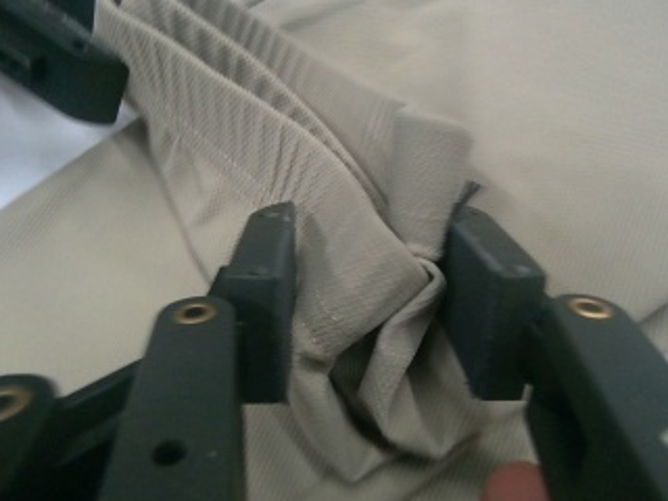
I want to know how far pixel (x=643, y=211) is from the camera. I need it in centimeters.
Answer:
~11.3 centimetres
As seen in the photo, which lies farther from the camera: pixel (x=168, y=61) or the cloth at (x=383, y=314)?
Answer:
pixel (x=168, y=61)
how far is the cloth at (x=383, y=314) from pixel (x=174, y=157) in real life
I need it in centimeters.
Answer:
~8.8 centimetres
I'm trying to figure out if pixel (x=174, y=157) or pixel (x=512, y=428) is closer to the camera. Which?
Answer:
pixel (x=512, y=428)
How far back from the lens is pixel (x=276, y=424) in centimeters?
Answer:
~9.6 centimetres
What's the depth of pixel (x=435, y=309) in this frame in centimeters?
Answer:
~9.6 centimetres
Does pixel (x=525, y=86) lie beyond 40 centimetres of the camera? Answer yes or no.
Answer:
no
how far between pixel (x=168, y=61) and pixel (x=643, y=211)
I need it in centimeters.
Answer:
~13.2 centimetres
